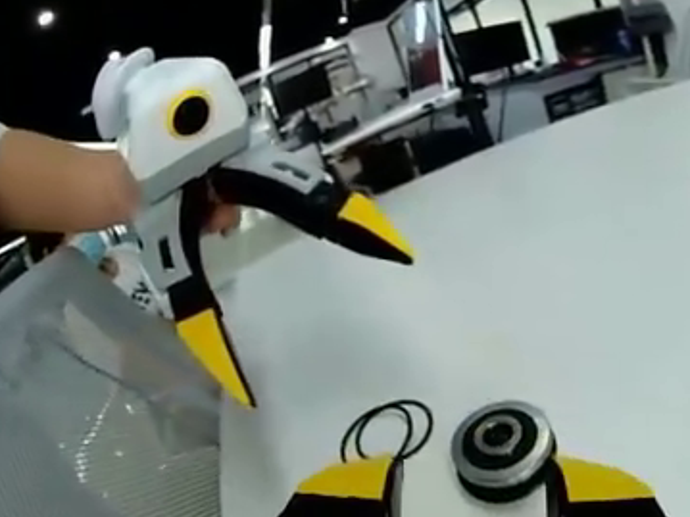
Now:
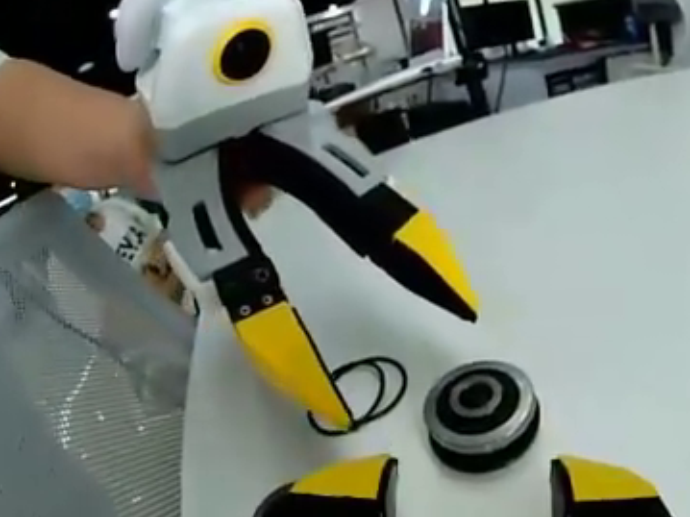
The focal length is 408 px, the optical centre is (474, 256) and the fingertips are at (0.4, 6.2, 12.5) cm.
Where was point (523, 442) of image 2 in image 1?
[541, 474]
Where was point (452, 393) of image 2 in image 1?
[476, 432]
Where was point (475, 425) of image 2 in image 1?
[498, 461]
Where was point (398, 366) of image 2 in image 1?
[423, 407]
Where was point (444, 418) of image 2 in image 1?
[470, 455]
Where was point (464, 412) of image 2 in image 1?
[488, 450]
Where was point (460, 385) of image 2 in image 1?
[483, 425]
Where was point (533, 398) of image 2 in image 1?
[549, 434]
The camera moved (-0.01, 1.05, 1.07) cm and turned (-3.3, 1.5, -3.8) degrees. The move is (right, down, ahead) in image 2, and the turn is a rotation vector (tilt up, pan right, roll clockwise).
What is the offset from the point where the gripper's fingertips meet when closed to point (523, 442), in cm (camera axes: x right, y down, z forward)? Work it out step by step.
In image 1: (541, 474)
Lens distortion: too large to triangulate
Depth by eye ~ 12.9 cm
Right of the camera ~ 1.7 cm
Down from the camera ~ 6.4 cm
From the fingertips = (right, down, depth) - fingertips = (1.7, 6.4, 12.9) - (0.4, 6.2, 12.5) = (1.3, 0.2, 0.4) cm
Would the fingertips close on that exact spot? yes
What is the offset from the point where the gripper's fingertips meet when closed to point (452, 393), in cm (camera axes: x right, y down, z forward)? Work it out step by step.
In image 1: (476, 432)
Lens distortion: too large to triangulate
Depth by eye ~ 14.4 cm
Right of the camera ~ -0.8 cm
Down from the camera ~ 5.0 cm
From the fingertips = (right, down, depth) - fingertips = (-0.8, 5.0, 14.4) - (0.4, 6.2, 12.5) = (-1.2, -1.2, 1.9) cm
Would the fingertips close on that exact spot? no
